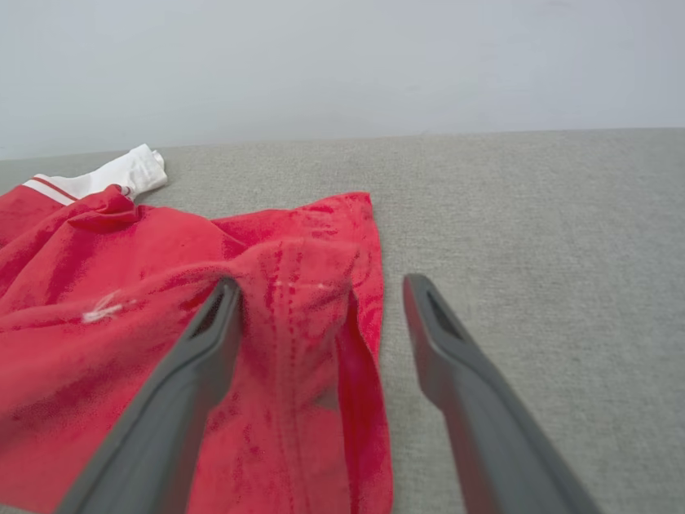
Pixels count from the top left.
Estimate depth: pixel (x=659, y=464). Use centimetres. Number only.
15.4
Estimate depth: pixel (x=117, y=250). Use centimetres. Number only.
27.3
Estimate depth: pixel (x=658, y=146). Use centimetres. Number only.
34.1
